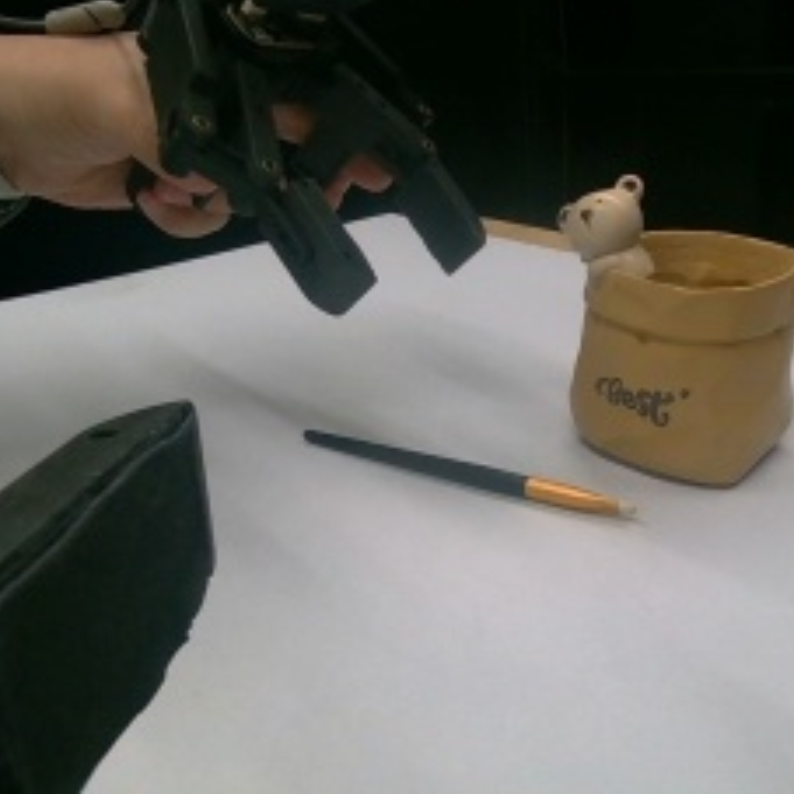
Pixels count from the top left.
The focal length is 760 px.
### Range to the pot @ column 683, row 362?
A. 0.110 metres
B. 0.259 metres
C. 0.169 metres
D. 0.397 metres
B.

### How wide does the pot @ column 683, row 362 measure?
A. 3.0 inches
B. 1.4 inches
A.

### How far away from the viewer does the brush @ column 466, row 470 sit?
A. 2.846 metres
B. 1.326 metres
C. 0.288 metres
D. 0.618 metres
C.

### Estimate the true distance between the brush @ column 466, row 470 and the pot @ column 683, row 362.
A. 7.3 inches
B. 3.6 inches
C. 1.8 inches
B.

